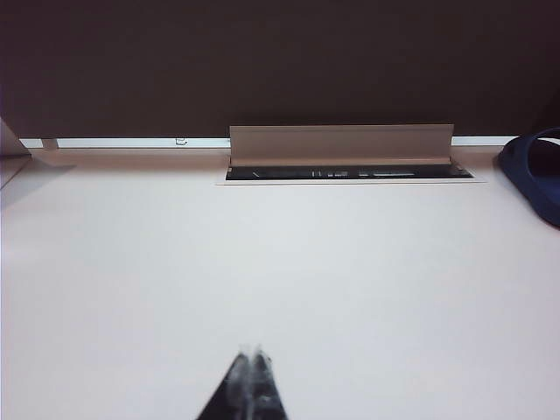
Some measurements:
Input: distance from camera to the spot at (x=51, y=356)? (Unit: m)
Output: About 0.296 m
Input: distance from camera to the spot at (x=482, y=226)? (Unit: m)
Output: About 0.474 m
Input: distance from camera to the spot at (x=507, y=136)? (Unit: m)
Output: About 0.706 m
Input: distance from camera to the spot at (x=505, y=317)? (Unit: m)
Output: About 0.338 m
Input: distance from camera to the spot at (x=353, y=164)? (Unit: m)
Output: About 0.647 m
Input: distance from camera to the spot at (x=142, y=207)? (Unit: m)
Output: About 0.507 m
